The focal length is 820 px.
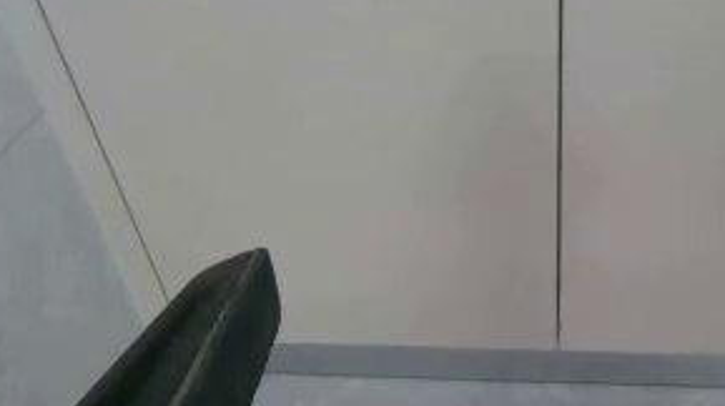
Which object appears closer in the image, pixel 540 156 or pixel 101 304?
pixel 540 156

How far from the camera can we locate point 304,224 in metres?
0.750

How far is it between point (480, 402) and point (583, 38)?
18.07 inches

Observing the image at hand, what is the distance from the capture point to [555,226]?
0.695 meters

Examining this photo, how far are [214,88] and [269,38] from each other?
0.218 ft

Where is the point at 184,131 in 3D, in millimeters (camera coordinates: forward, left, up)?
(712, 137, 54)

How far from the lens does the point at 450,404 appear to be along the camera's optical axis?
0.903 metres

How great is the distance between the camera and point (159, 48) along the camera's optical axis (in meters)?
0.670

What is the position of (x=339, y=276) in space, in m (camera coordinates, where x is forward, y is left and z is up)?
(0.783, 0.019, -0.069)

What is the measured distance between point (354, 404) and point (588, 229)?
1.214 feet

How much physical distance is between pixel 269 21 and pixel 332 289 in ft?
0.870

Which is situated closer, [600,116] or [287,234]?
[600,116]

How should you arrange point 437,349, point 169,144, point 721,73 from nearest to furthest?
point 721,73
point 169,144
point 437,349

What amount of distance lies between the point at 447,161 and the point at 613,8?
18.0 centimetres

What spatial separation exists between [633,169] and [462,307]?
22.0 centimetres

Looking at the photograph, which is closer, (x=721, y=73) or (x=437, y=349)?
(x=721, y=73)

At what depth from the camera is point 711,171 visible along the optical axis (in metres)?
0.630

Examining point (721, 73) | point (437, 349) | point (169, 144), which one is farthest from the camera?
point (437, 349)

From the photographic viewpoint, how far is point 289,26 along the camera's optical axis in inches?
24.95

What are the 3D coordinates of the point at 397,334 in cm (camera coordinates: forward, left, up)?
(81.5, -3.4, -12.8)

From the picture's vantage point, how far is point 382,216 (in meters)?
0.727

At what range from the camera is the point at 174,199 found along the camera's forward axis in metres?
0.759

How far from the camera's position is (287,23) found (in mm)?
633
